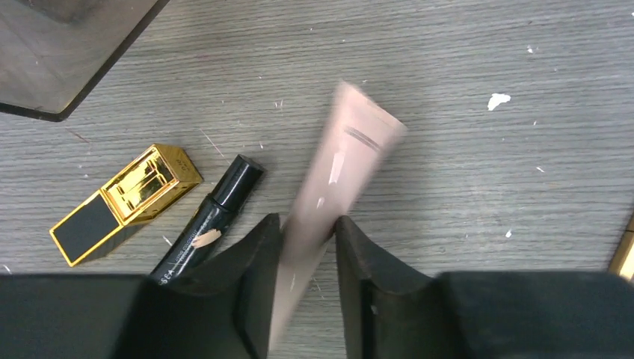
Operator: To widen the gap between the pink tube at (364, 130) and the black cap at (229, 194) by moving only the pink tube at (364, 130), should it be shoved left or right in the image?
Robot: right
Operator: If a printer prints this photo starting from its bottom edge, which of the black cap at (229, 194) or the pink tube at (364, 130) gets printed first?
Robot: the black cap
Operator: To swap the places of the pink tube at (364, 130) and the black cap at (229, 194), which way in the image must the black cap at (229, 194) move, left or right?
Robot: right
